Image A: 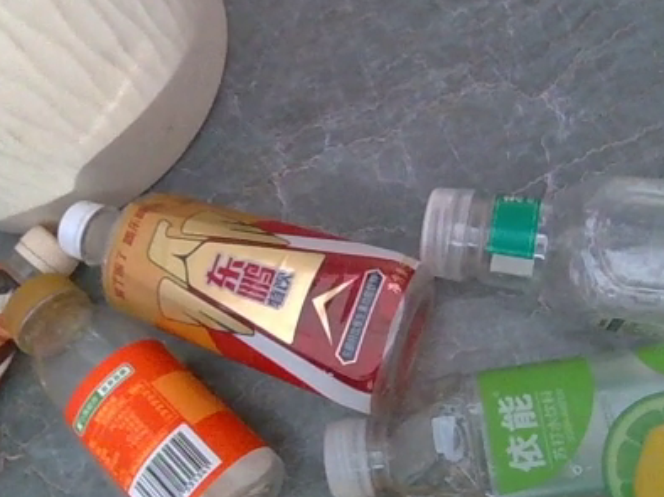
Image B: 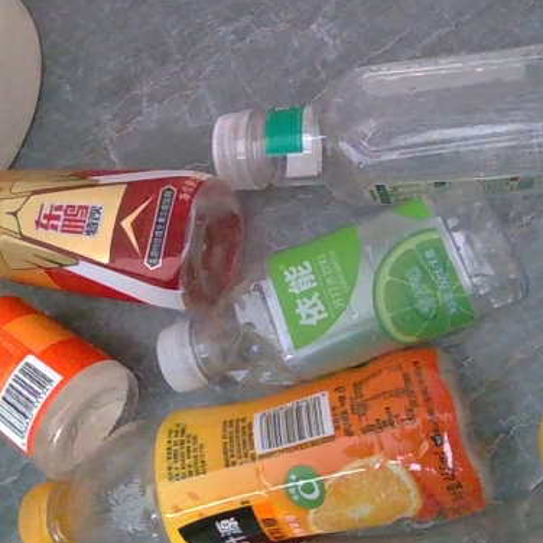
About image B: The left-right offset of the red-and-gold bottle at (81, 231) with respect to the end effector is 8.4 cm to the left.
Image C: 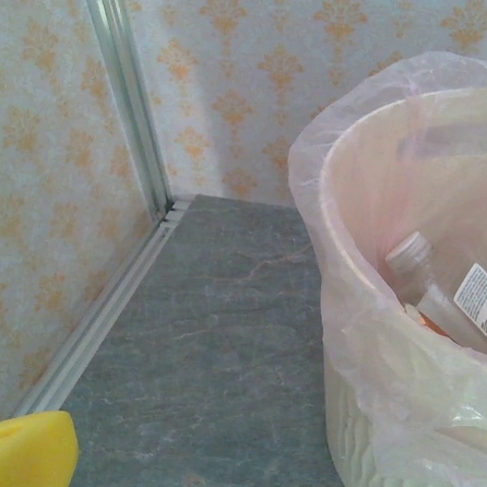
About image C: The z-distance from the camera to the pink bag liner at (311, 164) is 25.3 cm.
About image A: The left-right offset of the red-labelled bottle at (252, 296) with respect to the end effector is 2.4 cm to the left.
